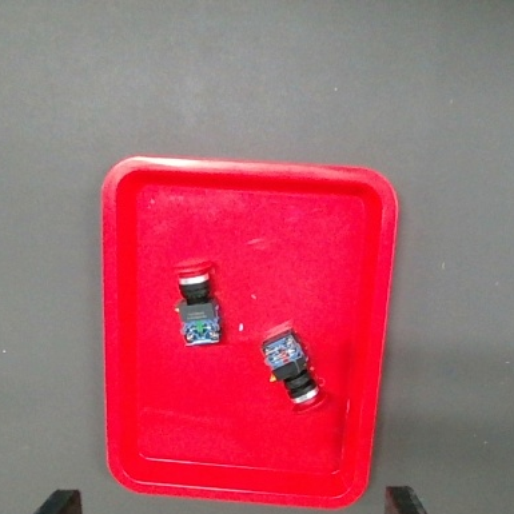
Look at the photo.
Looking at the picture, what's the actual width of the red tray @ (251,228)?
26.9 cm

